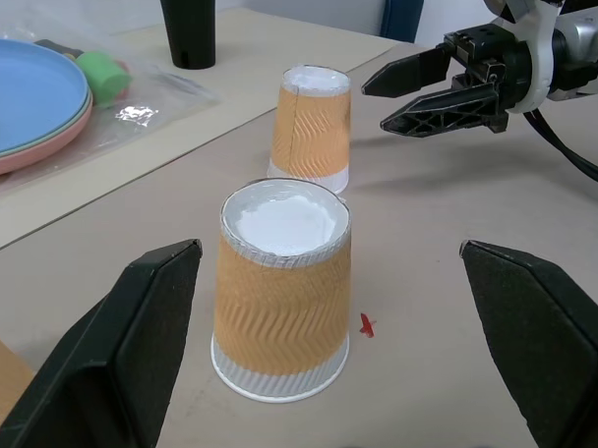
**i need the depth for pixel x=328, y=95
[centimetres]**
28.1 cm.

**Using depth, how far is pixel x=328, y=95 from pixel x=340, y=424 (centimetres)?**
21.2 cm.

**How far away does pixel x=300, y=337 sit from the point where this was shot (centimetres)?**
17.1 cm.

